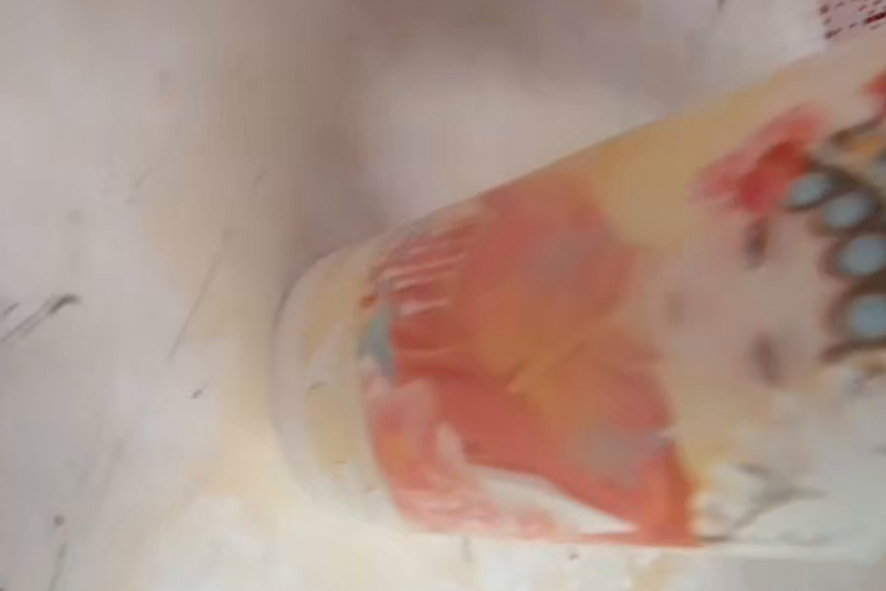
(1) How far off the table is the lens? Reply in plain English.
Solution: The camera is at 13.5 centimeters.
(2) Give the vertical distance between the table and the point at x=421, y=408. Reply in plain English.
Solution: Its height is 4.0 centimeters.
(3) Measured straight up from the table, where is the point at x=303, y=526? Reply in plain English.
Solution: Its height is 0.0 centimeters.
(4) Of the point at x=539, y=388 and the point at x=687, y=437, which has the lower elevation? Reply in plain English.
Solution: It's the point at x=539, y=388.
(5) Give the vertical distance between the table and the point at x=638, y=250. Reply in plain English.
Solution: Its height is 8.4 centimeters.
